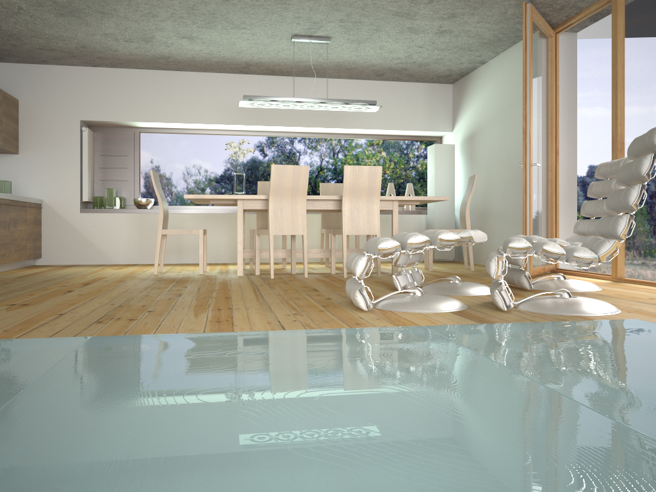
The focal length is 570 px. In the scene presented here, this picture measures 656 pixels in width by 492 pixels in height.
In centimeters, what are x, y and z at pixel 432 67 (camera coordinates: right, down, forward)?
(129, -201, 706)

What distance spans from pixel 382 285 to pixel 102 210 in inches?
165

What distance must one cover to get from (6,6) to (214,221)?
128 inches

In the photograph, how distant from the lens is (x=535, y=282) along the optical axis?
4.27 metres

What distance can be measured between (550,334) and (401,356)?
80cm

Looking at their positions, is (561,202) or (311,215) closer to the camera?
(561,202)

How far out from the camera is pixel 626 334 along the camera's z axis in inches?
94.3

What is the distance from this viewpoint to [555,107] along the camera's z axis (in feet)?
18.8

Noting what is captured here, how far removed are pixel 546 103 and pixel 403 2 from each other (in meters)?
1.70

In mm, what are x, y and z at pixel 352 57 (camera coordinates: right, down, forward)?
(282, -2008, 6668)

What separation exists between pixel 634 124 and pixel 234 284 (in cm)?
348

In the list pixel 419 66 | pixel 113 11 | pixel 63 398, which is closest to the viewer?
pixel 63 398

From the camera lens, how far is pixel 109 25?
560cm

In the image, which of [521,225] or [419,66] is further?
[419,66]

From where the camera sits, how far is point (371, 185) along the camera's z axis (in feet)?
17.0

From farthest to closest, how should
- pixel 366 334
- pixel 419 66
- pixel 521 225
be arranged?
pixel 419 66, pixel 521 225, pixel 366 334

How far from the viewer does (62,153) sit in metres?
6.98

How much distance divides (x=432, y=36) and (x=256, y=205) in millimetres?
2572

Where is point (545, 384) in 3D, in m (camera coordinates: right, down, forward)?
(0.62, 0.44, 1.62)

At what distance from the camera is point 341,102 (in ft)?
19.5

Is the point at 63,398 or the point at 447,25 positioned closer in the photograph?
the point at 63,398

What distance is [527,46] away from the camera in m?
4.97

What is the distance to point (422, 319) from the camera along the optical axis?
2.77m
